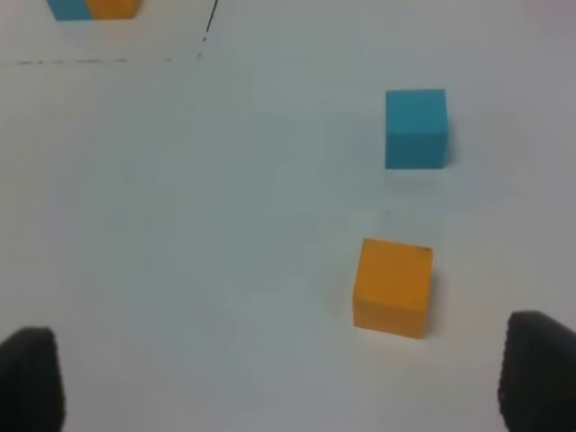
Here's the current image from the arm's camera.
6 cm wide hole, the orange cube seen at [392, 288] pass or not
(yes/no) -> Yes.
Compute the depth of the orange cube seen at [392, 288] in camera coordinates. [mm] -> Around 346 mm.
